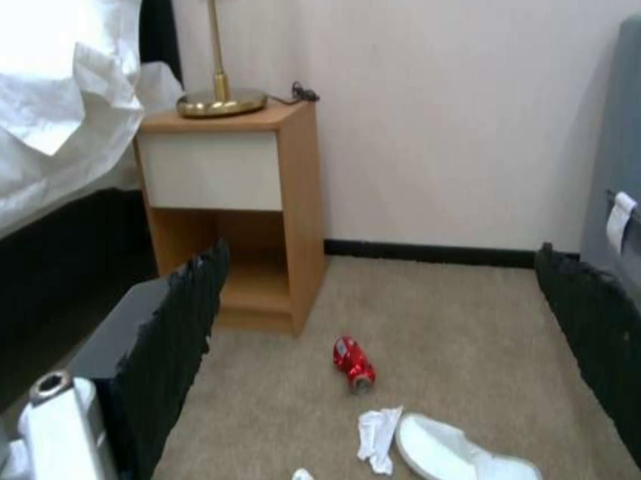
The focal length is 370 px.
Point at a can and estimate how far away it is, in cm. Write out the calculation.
Location: (354, 362)
Edges: (339, 371), (366, 355)
Size in pixels = √((366 - 339)² + (371 - 355)²) = 31 px
Actual size ≈ 7.4 cm
Distance = focal length × actual size / size in pixels = 370 × 7.4 / 31 = 88.3 cm
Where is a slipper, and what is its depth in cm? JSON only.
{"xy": [464, 456], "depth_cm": 67.9}
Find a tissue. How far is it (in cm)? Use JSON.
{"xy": [379, 437], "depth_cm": 74.8}
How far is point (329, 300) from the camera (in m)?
1.13
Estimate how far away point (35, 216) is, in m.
0.78
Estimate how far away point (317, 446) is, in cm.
75.4
